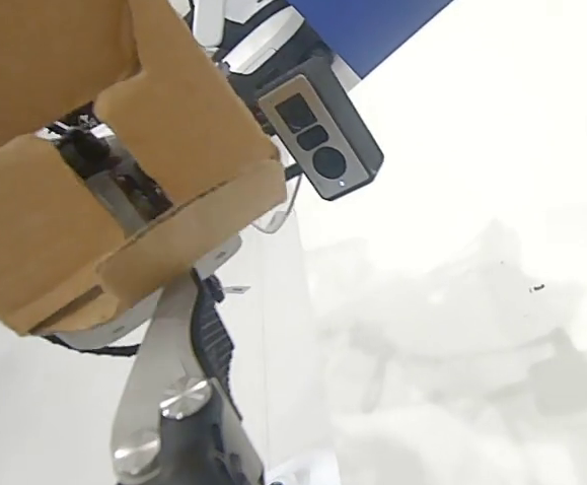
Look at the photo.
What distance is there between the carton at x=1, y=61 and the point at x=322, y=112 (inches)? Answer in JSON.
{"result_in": 5}
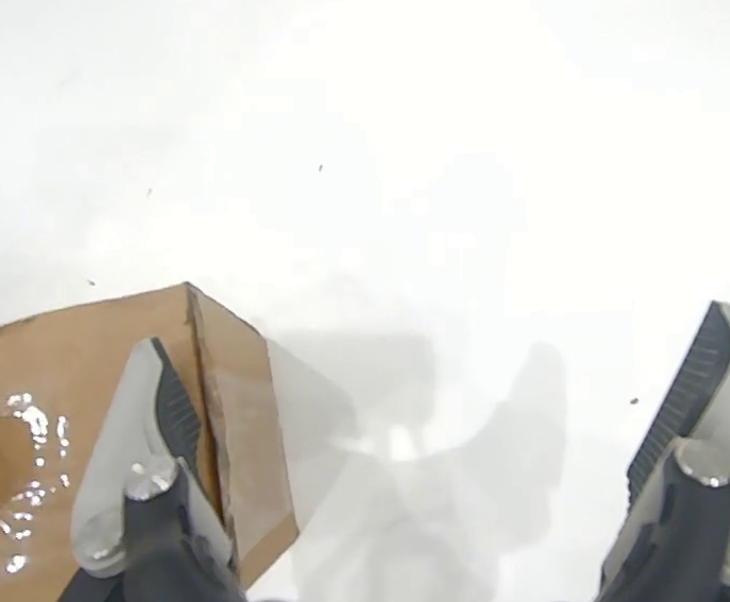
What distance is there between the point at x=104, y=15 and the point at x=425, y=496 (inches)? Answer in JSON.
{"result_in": 11}
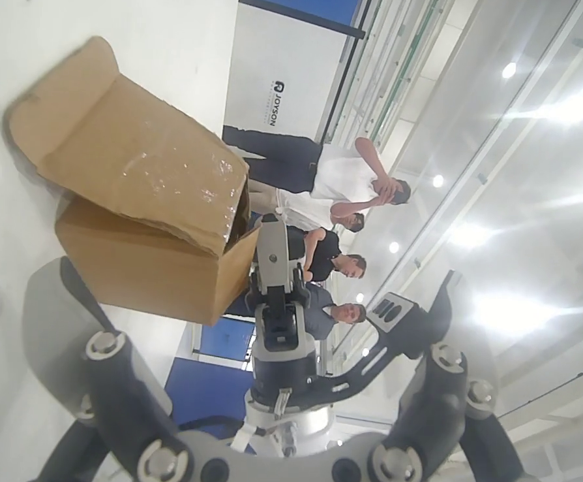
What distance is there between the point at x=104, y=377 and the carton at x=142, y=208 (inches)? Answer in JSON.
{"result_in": 3}
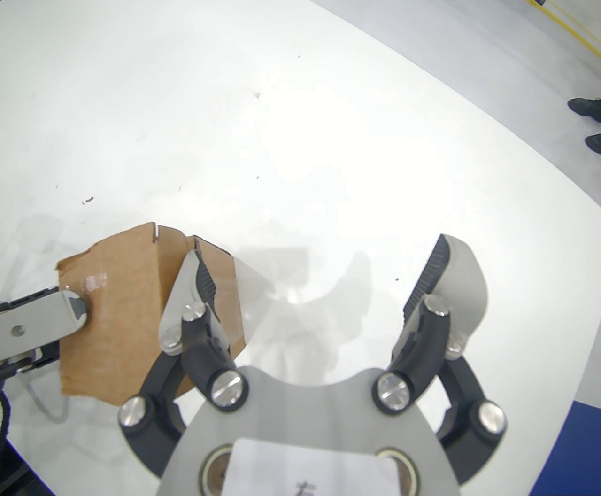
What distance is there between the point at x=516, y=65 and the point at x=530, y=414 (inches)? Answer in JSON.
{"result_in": 76}
